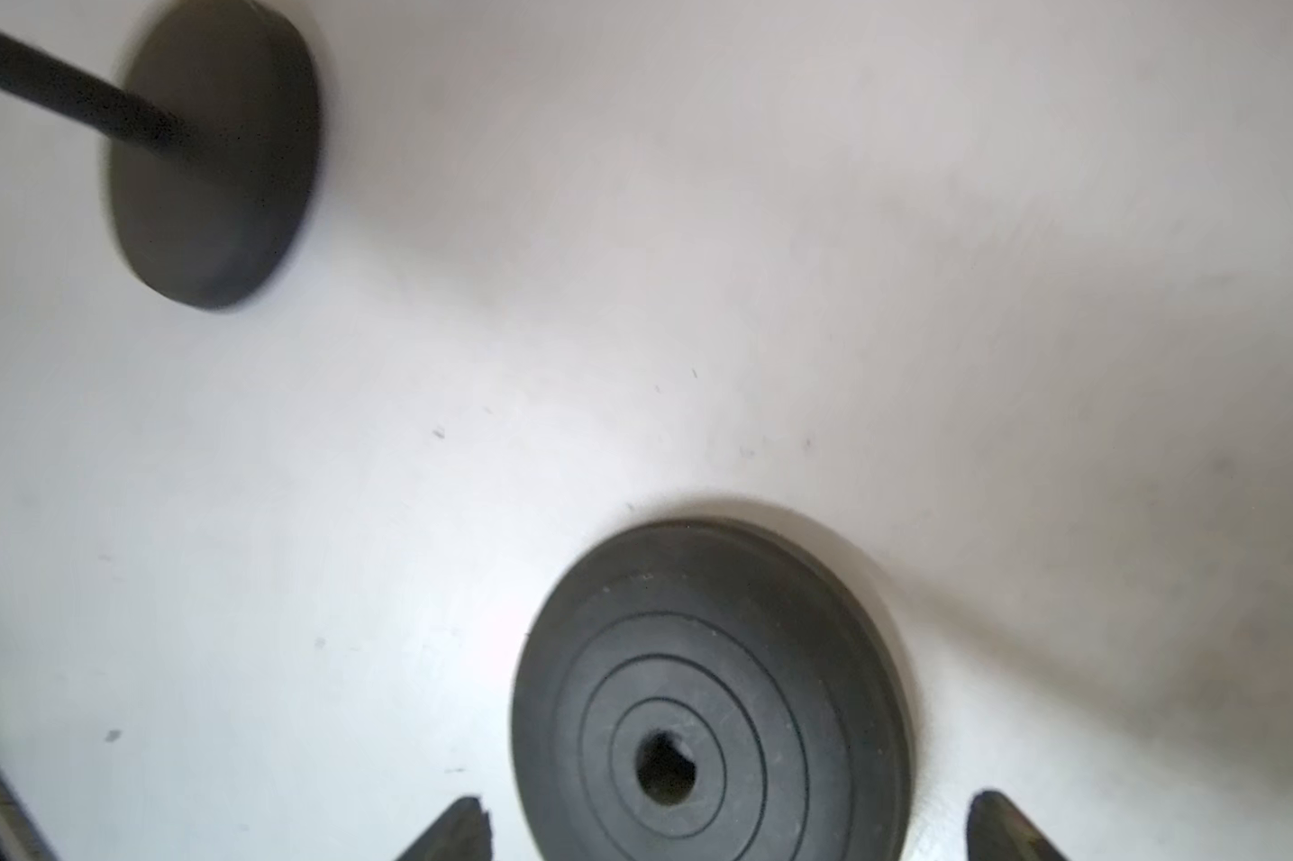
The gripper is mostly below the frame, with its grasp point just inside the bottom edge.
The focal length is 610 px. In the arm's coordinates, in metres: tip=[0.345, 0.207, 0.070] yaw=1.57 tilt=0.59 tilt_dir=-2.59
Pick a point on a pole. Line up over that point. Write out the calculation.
Pole: pixel (33, 69)
Going straight down, the gripper lands at: (790, 730)
Error right in the picture ≈ -0.248 m
Error up in the picture ≈ 0.181 m
Picture right, in the arm's axes = (cos(yaw), sin(yaw)) = (cos(1.57), sin(1.57)) = (0.001, 1.000)
Picture up, in the arm's axes = (-sin(yaw), cos(yaw)) = (-1.000, 0.001)
Move = error right · picture right + error up · picture up = -0.248 · (0.001, 1.000) + 0.181 · (-1.000, 0.001) = (-0.181, -0.248) m
New position = tip + move = (0.345, 0.207) + (-0.181, -0.248) = (0.164, -0.041) m
Distance to move = √((-0.181)² + (-0.248)²) = 0.307 m
Lined up before moving (within 0.02 m)? 0.307 ≥ 0.02, so no
